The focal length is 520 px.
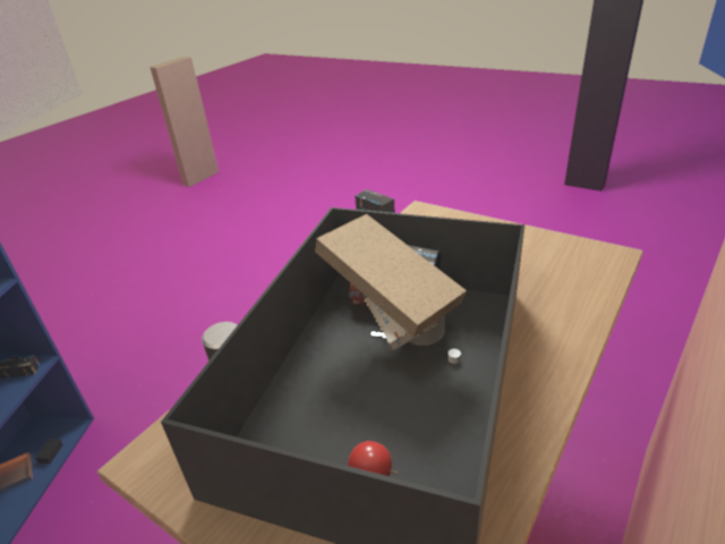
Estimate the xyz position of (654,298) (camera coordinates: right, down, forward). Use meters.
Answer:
(1.133, 0.105, 2.047)

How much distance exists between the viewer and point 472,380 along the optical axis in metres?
0.906

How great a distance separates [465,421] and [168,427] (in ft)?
1.472

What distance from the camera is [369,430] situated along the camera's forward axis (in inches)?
32.77

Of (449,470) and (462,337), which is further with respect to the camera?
(462,337)

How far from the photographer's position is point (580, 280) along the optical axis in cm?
112.6

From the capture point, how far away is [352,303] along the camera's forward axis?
1.084 metres

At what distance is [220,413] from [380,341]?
0.342 m

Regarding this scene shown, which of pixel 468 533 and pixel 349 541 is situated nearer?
pixel 468 533

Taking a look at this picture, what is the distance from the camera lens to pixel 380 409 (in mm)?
865

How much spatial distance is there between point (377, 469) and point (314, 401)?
213mm

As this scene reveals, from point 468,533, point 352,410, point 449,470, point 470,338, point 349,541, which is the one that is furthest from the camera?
point 470,338

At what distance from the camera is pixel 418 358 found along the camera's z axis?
958 mm

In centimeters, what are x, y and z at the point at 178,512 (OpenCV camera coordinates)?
(-26.2, 34.4, 73.8)

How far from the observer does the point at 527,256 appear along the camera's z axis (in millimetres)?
1216

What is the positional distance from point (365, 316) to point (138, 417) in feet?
3.498

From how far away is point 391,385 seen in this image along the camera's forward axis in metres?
0.908
